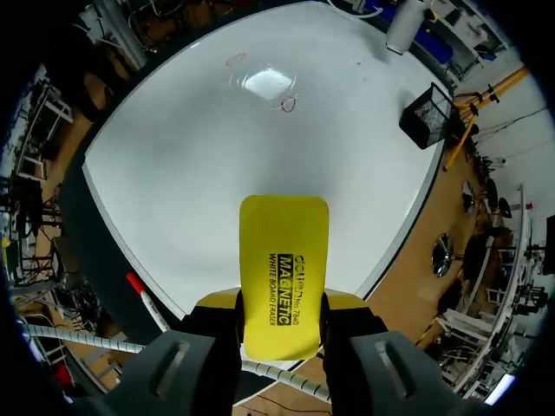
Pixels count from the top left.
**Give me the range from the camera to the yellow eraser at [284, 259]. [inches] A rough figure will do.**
3 in

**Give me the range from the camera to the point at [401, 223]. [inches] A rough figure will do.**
10 in

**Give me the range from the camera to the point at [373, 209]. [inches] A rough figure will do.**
10 in

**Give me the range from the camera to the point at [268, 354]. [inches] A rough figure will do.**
3 in

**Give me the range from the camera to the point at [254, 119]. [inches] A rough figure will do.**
9 in

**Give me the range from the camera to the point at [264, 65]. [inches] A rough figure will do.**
10 in

